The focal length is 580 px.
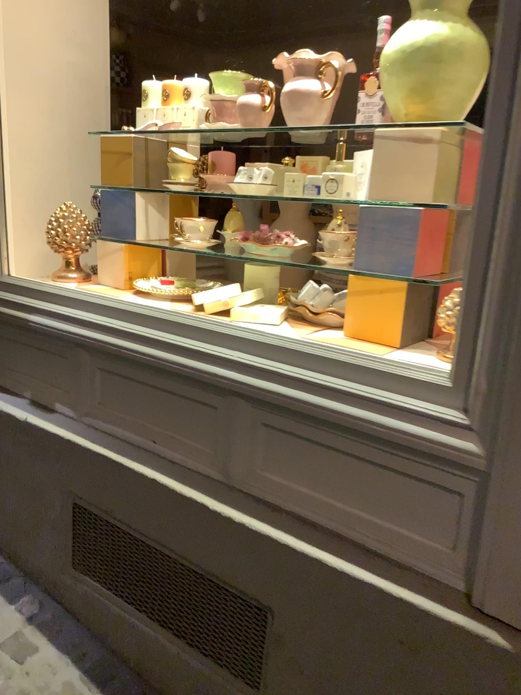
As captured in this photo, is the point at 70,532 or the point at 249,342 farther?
the point at 70,532

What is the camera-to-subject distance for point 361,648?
3.37 feet

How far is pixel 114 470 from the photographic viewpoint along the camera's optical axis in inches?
54.4

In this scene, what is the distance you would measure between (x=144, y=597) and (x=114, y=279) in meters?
0.91

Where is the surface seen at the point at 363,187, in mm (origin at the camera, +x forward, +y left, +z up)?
(1356, -244, 358)

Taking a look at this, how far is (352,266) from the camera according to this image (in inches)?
51.1

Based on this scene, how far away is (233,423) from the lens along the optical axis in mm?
1227

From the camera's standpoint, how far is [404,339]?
48.7 inches

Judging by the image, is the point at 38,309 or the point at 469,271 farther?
the point at 38,309

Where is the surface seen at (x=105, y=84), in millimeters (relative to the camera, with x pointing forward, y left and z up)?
(2002, 532, 886)

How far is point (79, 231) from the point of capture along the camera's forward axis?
6.06 ft

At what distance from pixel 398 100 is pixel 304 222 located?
35.3 inches

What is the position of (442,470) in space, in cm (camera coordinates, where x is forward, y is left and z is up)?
(96, -30, -22)

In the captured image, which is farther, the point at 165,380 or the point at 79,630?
the point at 79,630

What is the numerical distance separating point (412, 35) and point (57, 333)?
3.65ft

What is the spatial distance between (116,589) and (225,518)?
52cm

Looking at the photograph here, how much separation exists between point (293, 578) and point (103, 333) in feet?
2.41

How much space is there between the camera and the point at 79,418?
1.56m

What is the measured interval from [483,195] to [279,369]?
0.49 metres

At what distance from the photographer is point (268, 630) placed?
1166 mm

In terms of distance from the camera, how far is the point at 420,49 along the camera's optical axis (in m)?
1.14

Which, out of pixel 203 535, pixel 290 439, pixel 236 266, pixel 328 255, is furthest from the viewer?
pixel 236 266

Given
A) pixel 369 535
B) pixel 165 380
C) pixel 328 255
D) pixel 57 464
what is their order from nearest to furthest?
pixel 369 535 < pixel 165 380 < pixel 57 464 < pixel 328 255
